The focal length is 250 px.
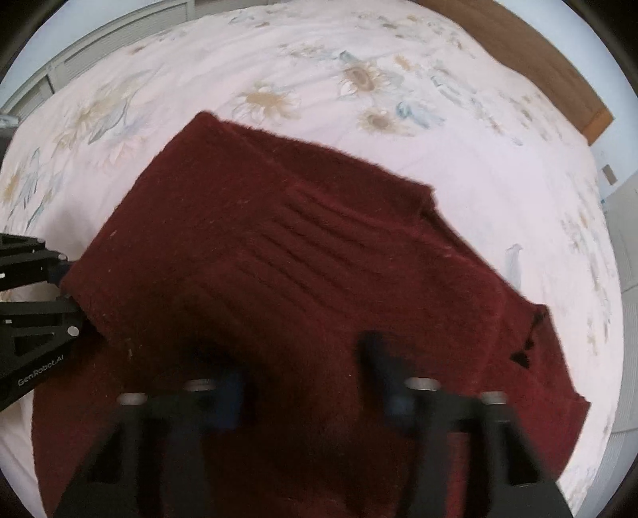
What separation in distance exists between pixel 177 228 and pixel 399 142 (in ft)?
0.673

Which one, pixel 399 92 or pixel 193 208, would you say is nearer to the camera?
pixel 193 208

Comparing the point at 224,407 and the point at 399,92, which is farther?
the point at 399,92

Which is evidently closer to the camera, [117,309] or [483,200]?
[117,309]

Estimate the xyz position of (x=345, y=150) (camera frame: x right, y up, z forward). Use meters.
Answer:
(0.025, 0.101, 0.185)

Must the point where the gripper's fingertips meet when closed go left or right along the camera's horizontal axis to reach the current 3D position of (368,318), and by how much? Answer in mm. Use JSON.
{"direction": "right", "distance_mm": 27}

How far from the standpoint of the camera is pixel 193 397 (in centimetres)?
6.2

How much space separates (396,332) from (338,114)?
0.673 ft

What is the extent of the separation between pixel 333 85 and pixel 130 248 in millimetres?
271

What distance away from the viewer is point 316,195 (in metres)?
0.148

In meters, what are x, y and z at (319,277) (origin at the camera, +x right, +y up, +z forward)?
(0.002, -0.002, 0.130)

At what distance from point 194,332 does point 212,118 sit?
0.554ft

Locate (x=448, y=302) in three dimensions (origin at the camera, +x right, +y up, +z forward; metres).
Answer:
(0.084, -0.019, 0.139)

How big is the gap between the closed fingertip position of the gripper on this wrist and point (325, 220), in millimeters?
68

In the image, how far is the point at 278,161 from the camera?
15.7cm

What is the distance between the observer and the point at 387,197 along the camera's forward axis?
16.0cm

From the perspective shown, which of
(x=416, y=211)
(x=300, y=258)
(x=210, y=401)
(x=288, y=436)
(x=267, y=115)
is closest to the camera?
(x=210, y=401)

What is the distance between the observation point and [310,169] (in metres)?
0.158

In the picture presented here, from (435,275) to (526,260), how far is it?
5.96 inches

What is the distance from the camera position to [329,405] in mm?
94

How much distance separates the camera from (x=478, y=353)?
0.131 metres

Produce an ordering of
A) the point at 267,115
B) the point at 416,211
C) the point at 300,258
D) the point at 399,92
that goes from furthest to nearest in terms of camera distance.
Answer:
the point at 399,92, the point at 267,115, the point at 416,211, the point at 300,258

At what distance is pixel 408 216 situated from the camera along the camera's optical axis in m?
0.159

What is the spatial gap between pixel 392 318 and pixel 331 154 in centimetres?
12.0

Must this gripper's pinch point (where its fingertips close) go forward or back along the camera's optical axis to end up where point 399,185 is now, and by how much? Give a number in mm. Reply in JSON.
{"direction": "forward", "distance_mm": 32}

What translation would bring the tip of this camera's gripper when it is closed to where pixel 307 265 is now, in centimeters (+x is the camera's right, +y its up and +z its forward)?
(-0.5, 4.1, 0.3)

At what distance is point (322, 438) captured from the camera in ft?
0.294
